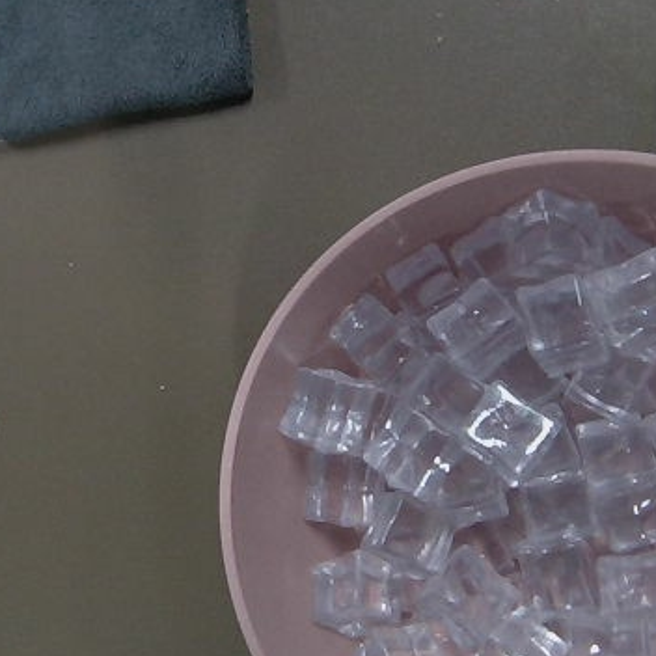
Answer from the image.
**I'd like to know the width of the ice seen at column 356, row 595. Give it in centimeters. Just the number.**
2.7

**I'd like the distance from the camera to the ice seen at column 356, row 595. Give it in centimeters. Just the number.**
28.3

